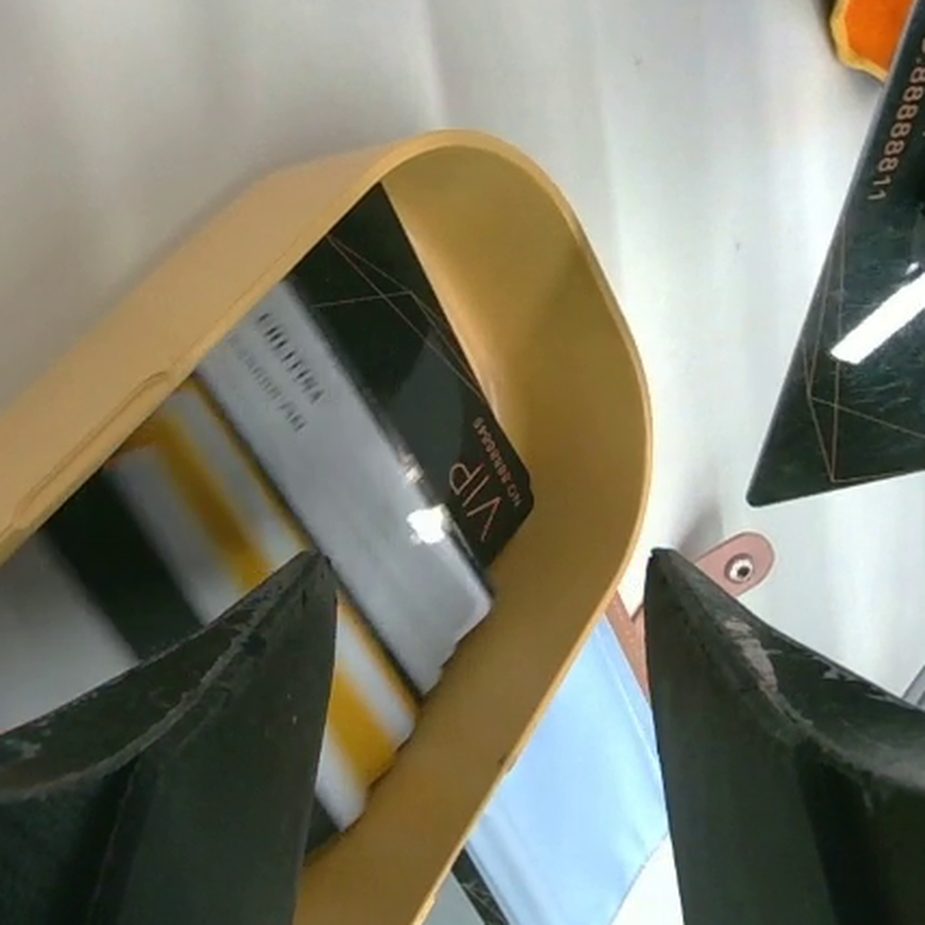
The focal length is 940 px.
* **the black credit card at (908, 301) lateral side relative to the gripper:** right
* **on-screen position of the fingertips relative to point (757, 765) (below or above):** above
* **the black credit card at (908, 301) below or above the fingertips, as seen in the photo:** above
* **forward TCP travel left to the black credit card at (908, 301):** 2 cm
